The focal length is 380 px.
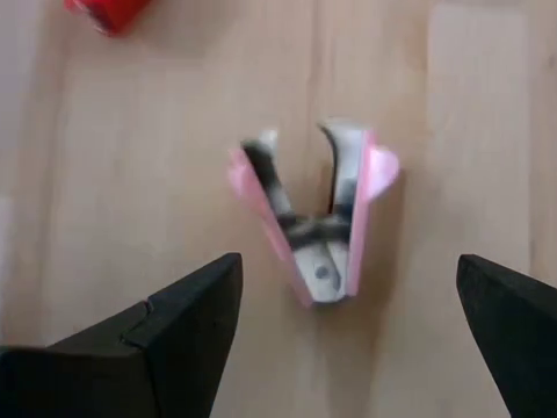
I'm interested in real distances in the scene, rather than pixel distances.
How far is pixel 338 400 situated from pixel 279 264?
0.051m

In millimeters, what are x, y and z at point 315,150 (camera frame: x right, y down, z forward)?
(13, -21, 134)

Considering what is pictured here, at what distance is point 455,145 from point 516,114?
0.031 meters

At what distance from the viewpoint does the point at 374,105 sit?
13.7 cm

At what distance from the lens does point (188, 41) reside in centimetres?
13.4

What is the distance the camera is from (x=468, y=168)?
0.138 metres

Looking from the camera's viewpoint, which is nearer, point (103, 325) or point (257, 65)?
point (103, 325)

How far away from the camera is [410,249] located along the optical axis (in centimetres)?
13.3

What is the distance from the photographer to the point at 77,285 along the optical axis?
0.123 meters

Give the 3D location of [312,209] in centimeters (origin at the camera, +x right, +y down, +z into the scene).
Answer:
(1.2, 0.0, 13.1)

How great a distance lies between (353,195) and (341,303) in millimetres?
40

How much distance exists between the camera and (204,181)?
0.426ft

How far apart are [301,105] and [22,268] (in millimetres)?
103

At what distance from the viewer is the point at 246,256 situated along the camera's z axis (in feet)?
0.421

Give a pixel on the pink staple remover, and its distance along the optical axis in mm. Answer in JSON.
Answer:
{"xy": [315, 221], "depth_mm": 116}

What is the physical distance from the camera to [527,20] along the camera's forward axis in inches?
5.78

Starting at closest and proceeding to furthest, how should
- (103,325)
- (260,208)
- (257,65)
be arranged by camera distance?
1. (103,325)
2. (260,208)
3. (257,65)

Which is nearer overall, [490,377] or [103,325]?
[103,325]
